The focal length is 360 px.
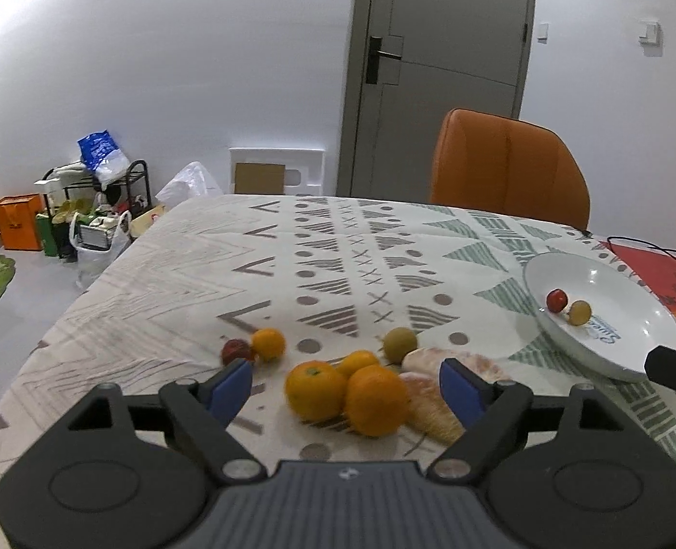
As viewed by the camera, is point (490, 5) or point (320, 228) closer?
point (320, 228)

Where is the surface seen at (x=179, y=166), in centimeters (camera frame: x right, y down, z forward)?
(-80.3, -54.6, 164.1)

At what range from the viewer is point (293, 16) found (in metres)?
1.306

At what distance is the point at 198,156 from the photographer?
162.5cm

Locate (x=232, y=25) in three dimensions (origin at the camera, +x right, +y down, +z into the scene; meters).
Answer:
(-0.490, -1.143, 1.309)

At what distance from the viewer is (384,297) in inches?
12.42

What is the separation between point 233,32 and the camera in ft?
4.356

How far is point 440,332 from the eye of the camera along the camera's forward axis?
293 millimetres

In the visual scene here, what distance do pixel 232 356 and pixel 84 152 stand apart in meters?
1.712

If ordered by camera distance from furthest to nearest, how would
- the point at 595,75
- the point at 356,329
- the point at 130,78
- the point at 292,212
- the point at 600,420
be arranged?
the point at 130,78 > the point at 595,75 > the point at 292,212 > the point at 356,329 > the point at 600,420

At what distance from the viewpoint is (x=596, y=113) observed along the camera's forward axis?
0.987 meters

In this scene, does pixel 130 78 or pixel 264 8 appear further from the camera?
pixel 130 78

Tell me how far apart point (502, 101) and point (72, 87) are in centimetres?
227.0

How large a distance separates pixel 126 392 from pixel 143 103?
177.1 cm

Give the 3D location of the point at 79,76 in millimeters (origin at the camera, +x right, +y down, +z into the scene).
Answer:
(-1389, -1056, 1324)

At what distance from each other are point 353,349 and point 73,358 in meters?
0.227

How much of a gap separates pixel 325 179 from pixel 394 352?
1549 millimetres

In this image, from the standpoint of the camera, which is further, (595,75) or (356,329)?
(595,75)

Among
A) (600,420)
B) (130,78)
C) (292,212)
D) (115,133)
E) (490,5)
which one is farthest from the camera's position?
(115,133)

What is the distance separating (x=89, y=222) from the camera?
4.512 ft

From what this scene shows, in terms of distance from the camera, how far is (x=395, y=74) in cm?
145.9

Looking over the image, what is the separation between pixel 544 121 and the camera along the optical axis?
1.337 m

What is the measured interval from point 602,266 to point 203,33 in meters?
1.754
